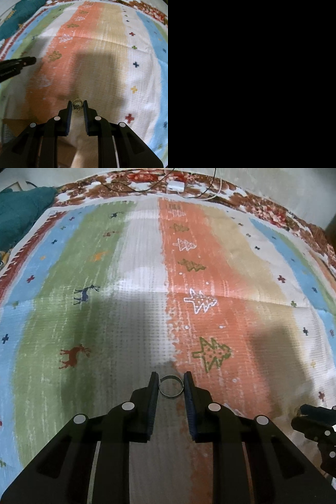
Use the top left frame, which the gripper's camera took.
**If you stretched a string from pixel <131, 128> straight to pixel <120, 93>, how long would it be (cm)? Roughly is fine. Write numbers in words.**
Seven centimetres.

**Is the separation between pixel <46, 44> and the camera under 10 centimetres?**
No.

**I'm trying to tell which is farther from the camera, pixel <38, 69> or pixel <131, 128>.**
Pixel <38, 69>.

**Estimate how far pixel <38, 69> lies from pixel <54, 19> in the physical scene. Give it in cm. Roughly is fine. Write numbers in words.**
Twenty-seven centimetres.

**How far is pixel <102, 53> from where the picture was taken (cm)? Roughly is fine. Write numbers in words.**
Seventeen centimetres.

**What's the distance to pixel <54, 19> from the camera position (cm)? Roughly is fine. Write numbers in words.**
Twenty-five centimetres.

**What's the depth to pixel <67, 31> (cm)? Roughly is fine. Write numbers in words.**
Twenty-one centimetres.

